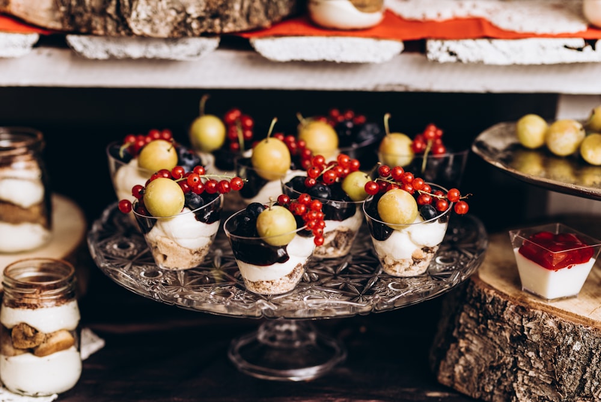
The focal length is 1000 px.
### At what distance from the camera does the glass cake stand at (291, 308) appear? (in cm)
73

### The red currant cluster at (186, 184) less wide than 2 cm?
nope

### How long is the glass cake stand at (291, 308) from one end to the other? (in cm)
29

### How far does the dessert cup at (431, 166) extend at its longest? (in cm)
7

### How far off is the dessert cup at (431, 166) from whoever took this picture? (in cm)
83

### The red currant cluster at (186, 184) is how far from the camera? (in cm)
76

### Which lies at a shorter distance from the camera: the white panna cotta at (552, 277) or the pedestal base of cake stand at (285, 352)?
white panna cotta

